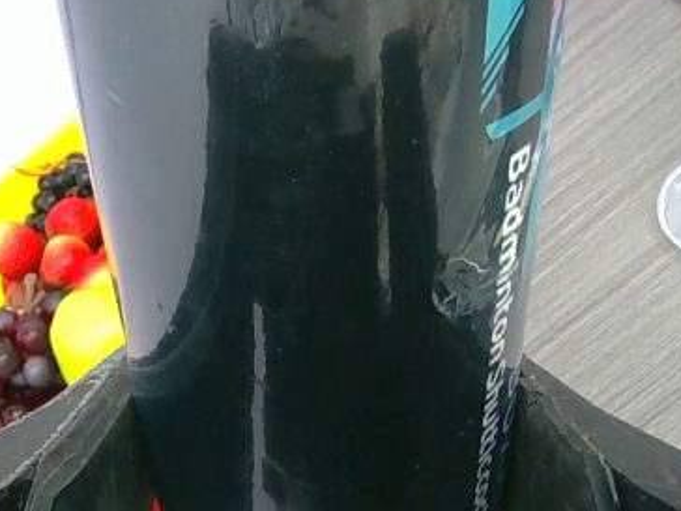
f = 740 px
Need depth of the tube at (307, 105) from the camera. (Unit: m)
I'd estimate 0.07 meters.
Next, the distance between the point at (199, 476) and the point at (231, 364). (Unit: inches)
Around 1 inch.
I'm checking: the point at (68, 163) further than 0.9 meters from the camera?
no
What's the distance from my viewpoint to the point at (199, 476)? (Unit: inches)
Estimated at 4 inches.
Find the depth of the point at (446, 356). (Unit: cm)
I'd estimate 9 centimeters.
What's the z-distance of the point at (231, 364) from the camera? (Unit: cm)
About 9 centimeters from the camera.
